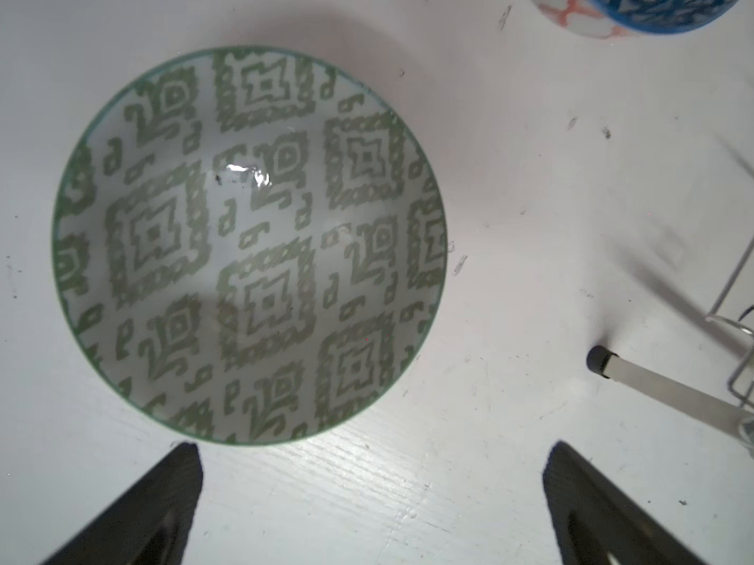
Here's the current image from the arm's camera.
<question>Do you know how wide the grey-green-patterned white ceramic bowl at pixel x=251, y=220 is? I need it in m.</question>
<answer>0.119 m</answer>
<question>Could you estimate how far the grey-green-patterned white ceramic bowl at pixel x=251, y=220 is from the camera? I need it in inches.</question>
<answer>6.3 in</answer>
